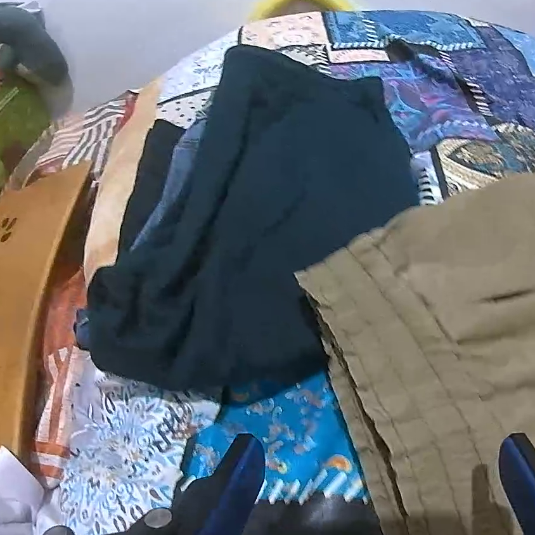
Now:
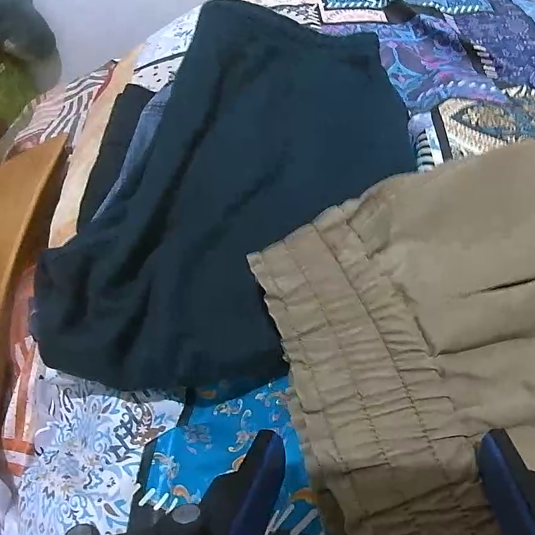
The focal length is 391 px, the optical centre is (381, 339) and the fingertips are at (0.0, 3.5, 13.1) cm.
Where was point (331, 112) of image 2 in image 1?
[344, 151]
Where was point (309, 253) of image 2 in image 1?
[347, 271]
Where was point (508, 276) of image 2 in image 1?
[512, 287]
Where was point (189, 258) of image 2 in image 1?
[225, 276]
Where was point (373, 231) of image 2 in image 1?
[397, 254]
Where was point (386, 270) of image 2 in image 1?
[410, 285]
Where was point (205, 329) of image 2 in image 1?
[246, 336]
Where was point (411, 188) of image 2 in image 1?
[425, 218]
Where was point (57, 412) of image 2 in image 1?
[97, 415]
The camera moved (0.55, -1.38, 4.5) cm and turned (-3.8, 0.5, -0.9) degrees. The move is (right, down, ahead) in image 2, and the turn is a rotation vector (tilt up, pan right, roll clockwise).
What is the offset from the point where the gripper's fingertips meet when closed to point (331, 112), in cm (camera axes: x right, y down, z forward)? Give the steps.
Match in image 1: (344, 151)
Lens distortion: too large to triangulate
Depth by eye ≈ 25.8 cm
Right of the camera ≈ -3.8 cm
Down from the camera ≈ -17.2 cm
From the fingertips = (right, down, depth) - fingertips = (-3.8, -17.2, 25.8) - (0.0, 3.5, 13.1) = (-3.8, -20.7, 12.7) cm
Between the fingers? no
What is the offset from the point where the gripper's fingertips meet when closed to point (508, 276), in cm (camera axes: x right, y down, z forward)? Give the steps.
Match in image 1: (512, 287)
Lens distortion: too large to triangulate
Depth by eye ≈ 15.7 cm
Right of the camera ≈ 5.4 cm
Down from the camera ≈ -2.7 cm
From the fingertips = (right, down, depth) - fingertips = (5.4, -2.7, 15.7) - (0.0, 3.5, 13.1) = (5.4, -6.2, 2.6) cm
Between the fingers? no
